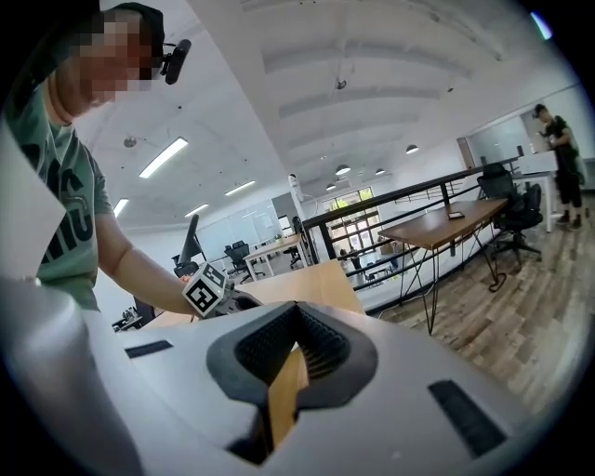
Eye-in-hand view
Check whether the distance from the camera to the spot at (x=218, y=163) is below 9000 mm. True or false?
True.
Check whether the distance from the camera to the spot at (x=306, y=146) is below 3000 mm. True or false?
False.
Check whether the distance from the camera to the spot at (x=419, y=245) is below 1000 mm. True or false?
True.
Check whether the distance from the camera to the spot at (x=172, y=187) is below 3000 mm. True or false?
False.
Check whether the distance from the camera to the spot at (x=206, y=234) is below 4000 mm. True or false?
False.
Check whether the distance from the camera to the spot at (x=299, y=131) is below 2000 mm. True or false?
False.
